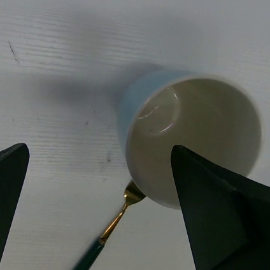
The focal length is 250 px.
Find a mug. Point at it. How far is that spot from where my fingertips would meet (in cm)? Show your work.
Where the fingertips would meet: at (99, 149), depth ≈ 14.9 cm
Mug: at (194, 133), depth ≈ 21.0 cm
Forward = object depth - fingertip depth = 21.0 - 14.9 = 6.1 cm
Right of the fingertips ≈ 7.8 cm
Down from the fingertips ≈ -0.6 cm
Total distance = √(forward² + right² + down²) = √(6.1² + 7.8² + (-0.6)²) = 9.9 cm
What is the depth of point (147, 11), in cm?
21.3
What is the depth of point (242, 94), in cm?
13.3
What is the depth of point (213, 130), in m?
0.181
